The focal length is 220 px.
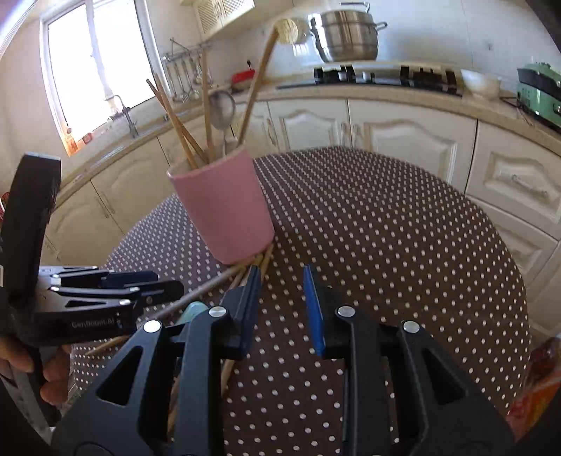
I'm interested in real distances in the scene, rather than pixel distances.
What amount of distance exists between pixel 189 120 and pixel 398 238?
1207 mm

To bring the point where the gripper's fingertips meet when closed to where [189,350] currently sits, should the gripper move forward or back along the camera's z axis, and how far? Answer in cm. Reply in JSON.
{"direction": "back", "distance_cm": 7.4}

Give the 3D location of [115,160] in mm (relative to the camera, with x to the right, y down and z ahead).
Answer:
(-848, -298, 831)

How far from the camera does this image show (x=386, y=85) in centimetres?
52.7

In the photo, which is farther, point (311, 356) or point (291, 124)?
point (291, 124)

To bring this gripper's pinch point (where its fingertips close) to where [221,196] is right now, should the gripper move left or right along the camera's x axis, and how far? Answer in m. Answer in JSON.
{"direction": "left", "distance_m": 0.056}

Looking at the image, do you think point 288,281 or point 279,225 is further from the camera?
point 279,225

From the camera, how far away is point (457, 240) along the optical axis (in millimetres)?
182

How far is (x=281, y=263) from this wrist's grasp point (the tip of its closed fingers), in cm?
9.5

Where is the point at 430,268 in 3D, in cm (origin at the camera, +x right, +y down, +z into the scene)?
(14.4, 4.8, 17.1)

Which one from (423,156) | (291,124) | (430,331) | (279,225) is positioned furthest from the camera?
(291,124)

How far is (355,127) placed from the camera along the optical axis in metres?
0.65

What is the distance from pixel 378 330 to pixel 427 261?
157mm

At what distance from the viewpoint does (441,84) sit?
18.79 inches

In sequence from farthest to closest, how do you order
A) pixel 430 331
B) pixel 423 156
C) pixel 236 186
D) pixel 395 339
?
pixel 423 156 → pixel 236 186 → pixel 430 331 → pixel 395 339

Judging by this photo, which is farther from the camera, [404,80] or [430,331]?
[404,80]

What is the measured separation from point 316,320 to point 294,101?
2.828 feet

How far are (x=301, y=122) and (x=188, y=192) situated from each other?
75.8 cm

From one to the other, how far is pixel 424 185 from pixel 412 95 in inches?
14.16

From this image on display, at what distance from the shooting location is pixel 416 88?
0.47m

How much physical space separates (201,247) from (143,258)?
0.11 metres

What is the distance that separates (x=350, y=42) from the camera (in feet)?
2.02

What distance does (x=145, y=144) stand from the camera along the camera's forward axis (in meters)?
0.92

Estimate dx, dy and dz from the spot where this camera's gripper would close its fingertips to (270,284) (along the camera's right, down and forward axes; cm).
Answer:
(-1.3, 2.8, 7.8)

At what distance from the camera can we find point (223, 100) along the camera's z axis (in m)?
0.20

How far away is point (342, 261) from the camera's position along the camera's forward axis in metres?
0.21

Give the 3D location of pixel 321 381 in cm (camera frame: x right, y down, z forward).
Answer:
(2.9, 12.0, 12.4)
